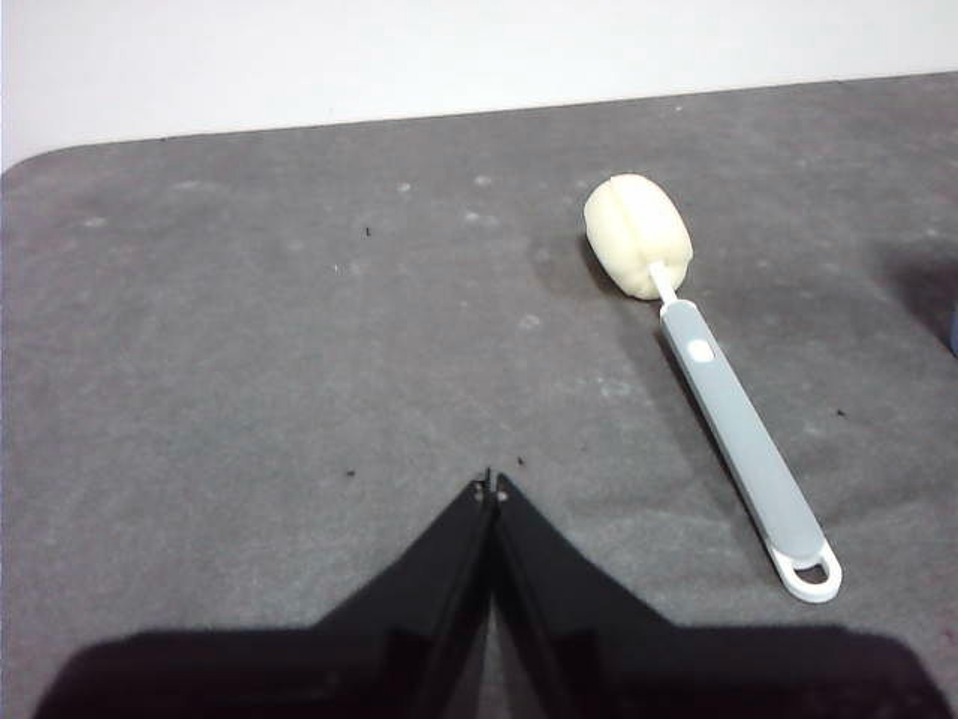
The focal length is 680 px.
The real-world width of the handle at <797, 545> is close to 0.019 meters.
The camera sees the handle at <797, 545> at a depth of 0.239 meters.
